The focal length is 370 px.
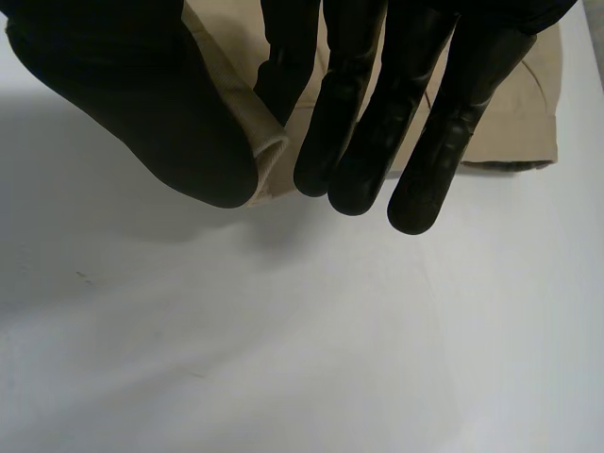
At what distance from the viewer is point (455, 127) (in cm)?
11.5

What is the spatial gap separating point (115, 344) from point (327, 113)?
0.395 ft

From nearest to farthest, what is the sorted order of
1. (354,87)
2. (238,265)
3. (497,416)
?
(354,87) < (238,265) < (497,416)

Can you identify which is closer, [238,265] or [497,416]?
[238,265]

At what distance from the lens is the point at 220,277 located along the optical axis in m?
0.171

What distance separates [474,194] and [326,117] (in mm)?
219

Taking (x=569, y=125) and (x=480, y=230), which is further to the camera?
(x=569, y=125)

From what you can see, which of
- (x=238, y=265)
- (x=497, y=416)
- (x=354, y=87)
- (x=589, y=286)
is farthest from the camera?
(x=589, y=286)

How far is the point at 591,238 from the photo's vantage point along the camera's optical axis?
445mm

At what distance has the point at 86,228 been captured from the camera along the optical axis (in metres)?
0.145

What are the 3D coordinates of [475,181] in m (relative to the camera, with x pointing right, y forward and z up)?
(0.147, 0.309, 0.035)

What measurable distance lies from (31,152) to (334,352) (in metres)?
0.166

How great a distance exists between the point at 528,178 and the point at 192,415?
1.203ft

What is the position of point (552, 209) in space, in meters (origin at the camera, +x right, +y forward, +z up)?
(0.268, 0.388, 0.015)

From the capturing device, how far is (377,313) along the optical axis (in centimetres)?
22.2

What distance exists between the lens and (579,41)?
559 millimetres

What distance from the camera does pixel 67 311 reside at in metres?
0.138

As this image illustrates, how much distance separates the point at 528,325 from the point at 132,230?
332mm

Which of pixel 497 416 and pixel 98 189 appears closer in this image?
pixel 98 189

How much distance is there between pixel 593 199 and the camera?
0.472 meters

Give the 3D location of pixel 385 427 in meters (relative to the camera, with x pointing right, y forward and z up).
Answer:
(0.050, 0.214, -0.119)

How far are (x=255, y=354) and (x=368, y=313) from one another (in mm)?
75

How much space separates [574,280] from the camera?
1.302 feet
